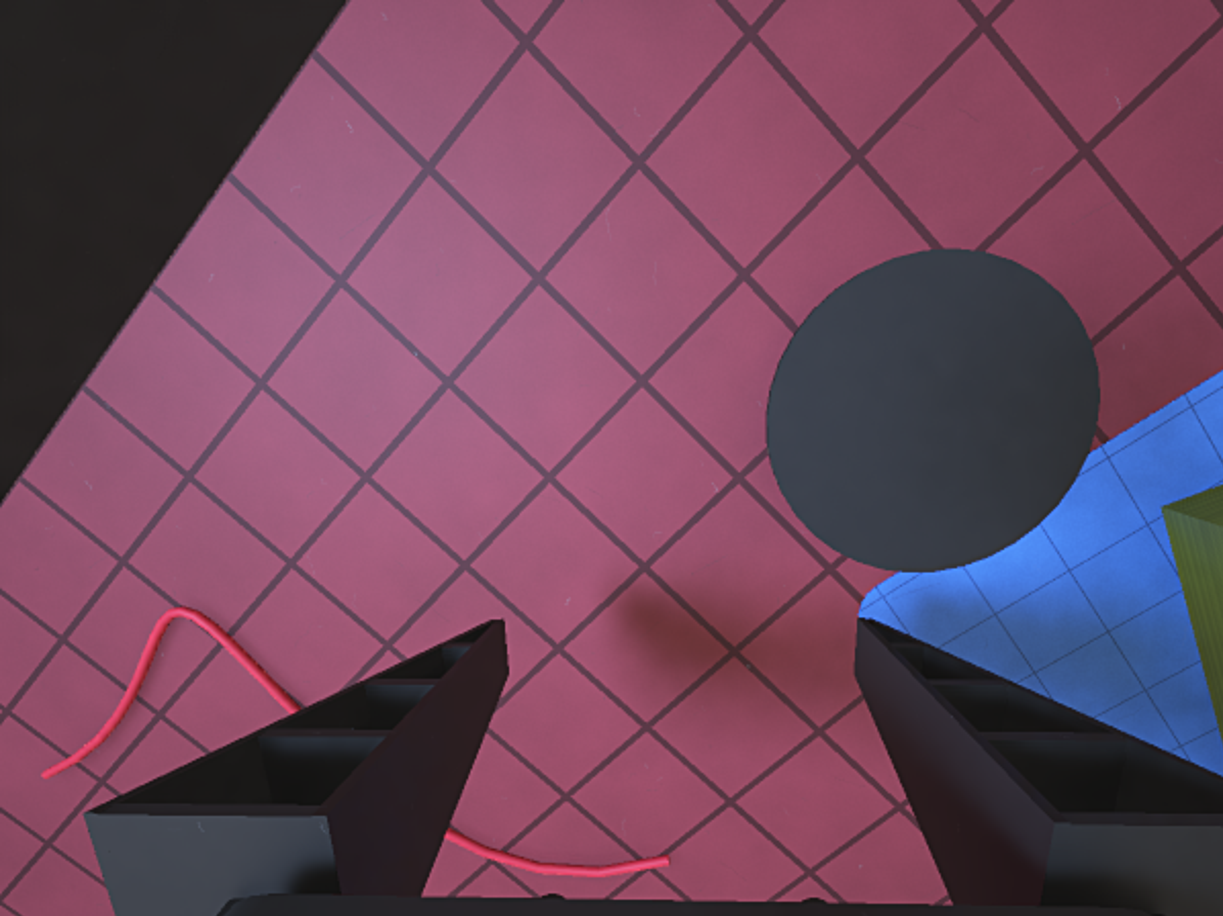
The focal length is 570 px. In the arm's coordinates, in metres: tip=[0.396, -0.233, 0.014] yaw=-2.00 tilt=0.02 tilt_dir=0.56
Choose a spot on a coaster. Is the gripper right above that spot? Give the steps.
Coaster: at (933, 409)
Going straight down, the gripper lands at: (680, 580)
Gap right in the picture: about 0.082 m
Gap up in the picture: about 0.061 m
Picture right, in the arm's axes = (cos(yaw), sin(yaw)) = (cos(-2.00), sin(-2.00)) = (-0.416, -0.909)
Picture up, in the arm's axes = (-sin(yaw), cos(yaw)) = (0.909, -0.416)
Move = gap right * picture right + gap up * picture up = 0.082 * (-0.416, -0.909) + 0.061 * (0.909, -0.416) = (0.021, -0.100) m
Goal = tip + move = (0.396, -0.233) + (0.021, -0.100) = (0.417, -0.333) m
Length of the move = sqrt(0.021^2 + (-0.100)^2) = 0.102 m
Lined up (within 0.02 m)? 0.102 >= 0.02, so no
